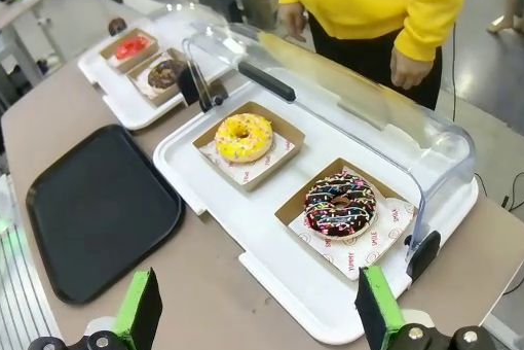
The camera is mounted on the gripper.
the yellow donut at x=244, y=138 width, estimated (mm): 92
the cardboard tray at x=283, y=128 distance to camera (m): 0.596
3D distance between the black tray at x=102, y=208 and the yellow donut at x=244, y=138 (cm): 27.6
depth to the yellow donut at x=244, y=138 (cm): 58.3
